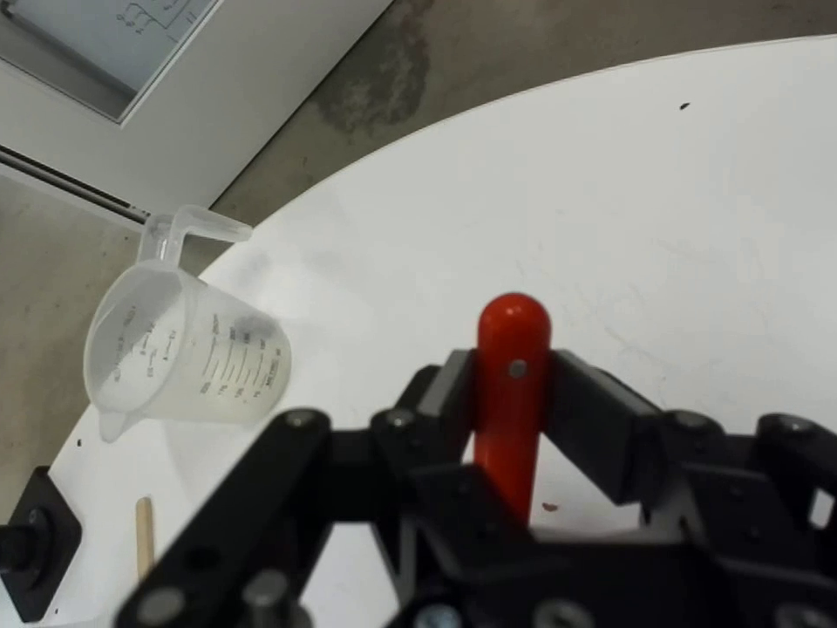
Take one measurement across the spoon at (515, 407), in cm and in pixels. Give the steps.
Actual size ≈ 1.6 cm
Edges: (478, 405), (543, 410)
Apparent size = √((543 - 478)² + (410 - 405)²) = 65 px
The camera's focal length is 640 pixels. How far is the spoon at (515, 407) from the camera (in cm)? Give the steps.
Depth = focal length · actual size / apparent size = 640 · 1.6 / 65 = 15.8 cm
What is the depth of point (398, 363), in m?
0.331
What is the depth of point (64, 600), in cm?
44.2
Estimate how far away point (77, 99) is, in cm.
134.2
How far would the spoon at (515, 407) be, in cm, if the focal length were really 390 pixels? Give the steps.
Depth = focal length · actual size / apparent size = 390 · 1.6 / 65 = 9.6 cm
